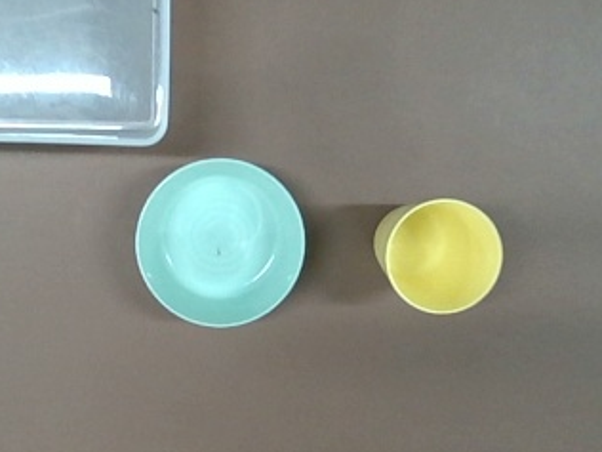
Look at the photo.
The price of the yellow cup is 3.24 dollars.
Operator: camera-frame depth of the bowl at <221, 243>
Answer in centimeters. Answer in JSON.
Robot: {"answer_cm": 55.9}
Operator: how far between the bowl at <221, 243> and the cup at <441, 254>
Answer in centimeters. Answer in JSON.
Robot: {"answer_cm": 16.6}
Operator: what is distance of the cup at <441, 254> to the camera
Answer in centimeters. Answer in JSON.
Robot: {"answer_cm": 57.4}
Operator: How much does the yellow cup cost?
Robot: 3.24 dollars
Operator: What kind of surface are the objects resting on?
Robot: A plain brownish surface
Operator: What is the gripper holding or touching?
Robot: No gripper is visible, and nothing in view is being held.
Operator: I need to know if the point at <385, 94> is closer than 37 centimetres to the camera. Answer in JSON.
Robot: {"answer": false}
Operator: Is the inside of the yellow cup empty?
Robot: Yes, it's empty.
